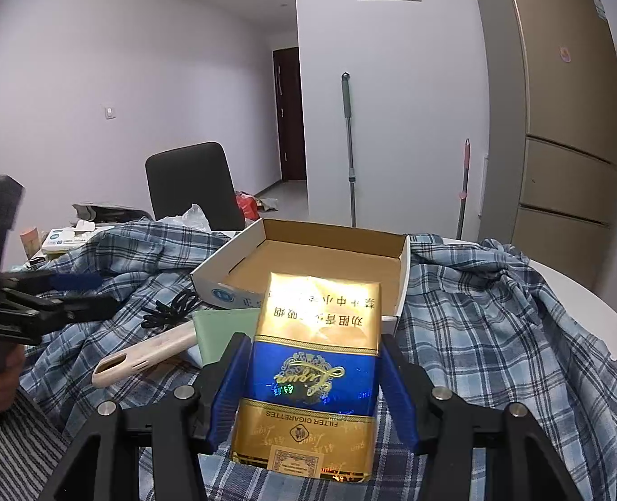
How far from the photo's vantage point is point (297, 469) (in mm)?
79

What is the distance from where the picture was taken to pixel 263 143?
3600 mm

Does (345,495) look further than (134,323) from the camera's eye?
No

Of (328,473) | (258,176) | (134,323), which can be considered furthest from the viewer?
(258,176)

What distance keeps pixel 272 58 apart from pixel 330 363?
4533 millimetres

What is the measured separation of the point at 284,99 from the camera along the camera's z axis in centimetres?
372.6

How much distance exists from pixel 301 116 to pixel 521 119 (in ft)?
11.688

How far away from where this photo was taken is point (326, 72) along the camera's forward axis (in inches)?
46.67

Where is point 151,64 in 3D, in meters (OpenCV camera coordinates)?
(-1.232, -1.504, 1.555)

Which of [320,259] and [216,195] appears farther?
[216,195]

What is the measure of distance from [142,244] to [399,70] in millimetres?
1316

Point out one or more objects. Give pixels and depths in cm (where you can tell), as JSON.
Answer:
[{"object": "dark chair", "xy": [189, 184], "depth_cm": 104.9}, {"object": "fridge", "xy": [558, 148]}, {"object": "open cardboard box", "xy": [311, 256], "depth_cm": 41.8}]

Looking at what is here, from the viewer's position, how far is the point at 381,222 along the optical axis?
1.442m

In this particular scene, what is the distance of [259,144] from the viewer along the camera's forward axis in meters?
3.515

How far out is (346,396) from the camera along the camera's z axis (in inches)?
3.67

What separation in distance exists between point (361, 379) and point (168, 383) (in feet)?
0.672

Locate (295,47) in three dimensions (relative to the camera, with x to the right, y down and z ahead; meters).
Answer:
(-0.187, -3.029, 3.298)

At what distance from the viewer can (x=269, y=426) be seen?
89 millimetres
